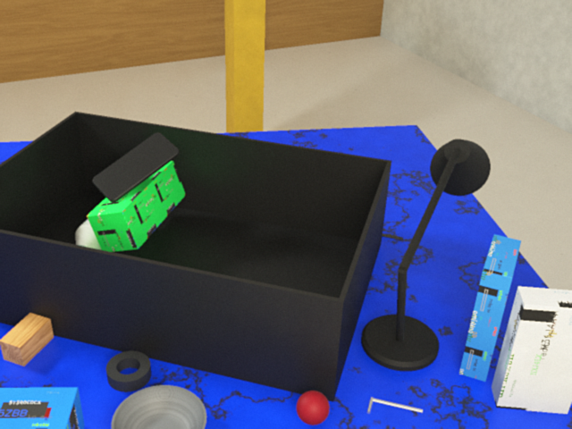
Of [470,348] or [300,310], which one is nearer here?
[300,310]

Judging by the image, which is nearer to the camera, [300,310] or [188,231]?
[300,310]

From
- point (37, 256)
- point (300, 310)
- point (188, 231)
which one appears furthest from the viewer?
point (188, 231)

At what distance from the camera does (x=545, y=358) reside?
862 mm

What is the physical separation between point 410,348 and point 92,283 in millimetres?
457

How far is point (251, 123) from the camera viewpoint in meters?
2.595

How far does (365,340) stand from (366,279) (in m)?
0.121

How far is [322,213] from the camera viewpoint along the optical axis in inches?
48.72

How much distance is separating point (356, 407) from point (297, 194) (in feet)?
1.460

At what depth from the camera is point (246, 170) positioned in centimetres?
123.7

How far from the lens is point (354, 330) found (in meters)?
1.027

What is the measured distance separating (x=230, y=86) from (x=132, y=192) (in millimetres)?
1604

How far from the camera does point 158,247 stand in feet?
3.952

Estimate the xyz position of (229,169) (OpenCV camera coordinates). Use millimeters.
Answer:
(-104, -83, 1246)

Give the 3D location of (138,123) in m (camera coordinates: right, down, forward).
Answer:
(-0.270, -0.167, 1.251)

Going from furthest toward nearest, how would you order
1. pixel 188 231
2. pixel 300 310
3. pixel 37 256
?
1. pixel 188 231
2. pixel 37 256
3. pixel 300 310

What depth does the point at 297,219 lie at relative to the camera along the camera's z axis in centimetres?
125.9

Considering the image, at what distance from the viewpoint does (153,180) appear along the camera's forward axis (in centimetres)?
116.1

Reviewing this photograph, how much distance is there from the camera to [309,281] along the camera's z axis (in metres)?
1.133

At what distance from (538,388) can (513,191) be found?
2048 millimetres

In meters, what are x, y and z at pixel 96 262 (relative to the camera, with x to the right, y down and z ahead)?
(-0.251, 0.064, 0.906)

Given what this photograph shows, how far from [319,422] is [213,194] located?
54.9 cm
